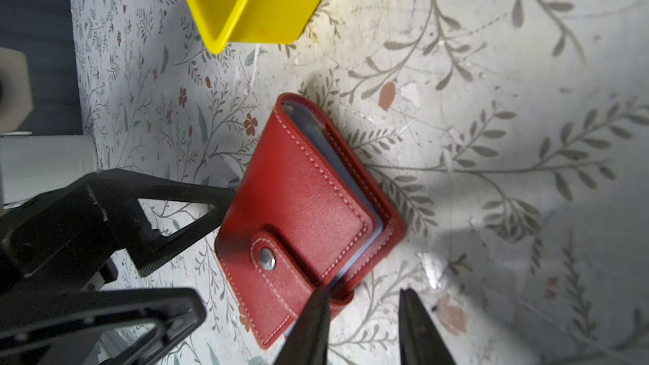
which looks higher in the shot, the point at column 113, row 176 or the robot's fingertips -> the point at column 113, row 176
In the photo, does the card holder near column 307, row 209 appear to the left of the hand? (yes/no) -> yes
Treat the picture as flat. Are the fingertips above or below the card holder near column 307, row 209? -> below
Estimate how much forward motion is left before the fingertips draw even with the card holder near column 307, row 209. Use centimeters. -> 2.6
